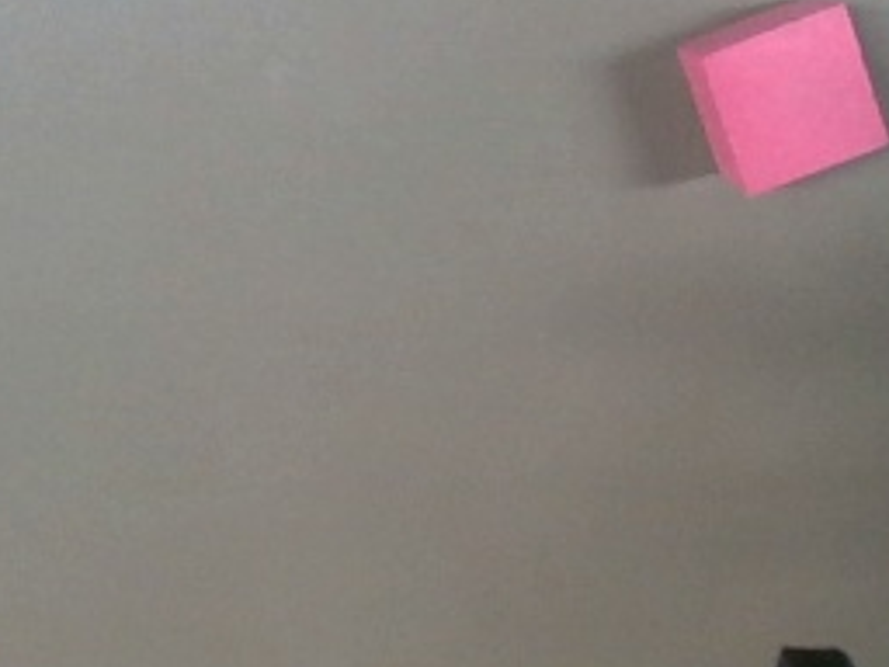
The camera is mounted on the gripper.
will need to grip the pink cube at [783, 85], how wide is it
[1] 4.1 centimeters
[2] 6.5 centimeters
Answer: [2]
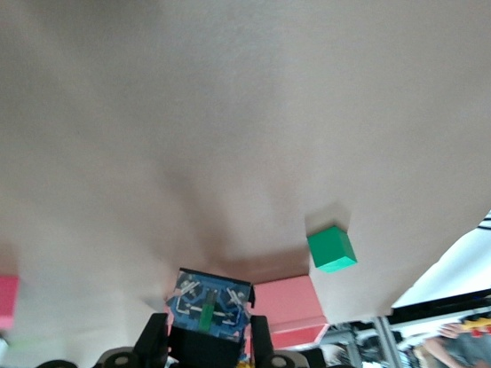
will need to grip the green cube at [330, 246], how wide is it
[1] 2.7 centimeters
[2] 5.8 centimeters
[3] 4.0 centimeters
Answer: [2]
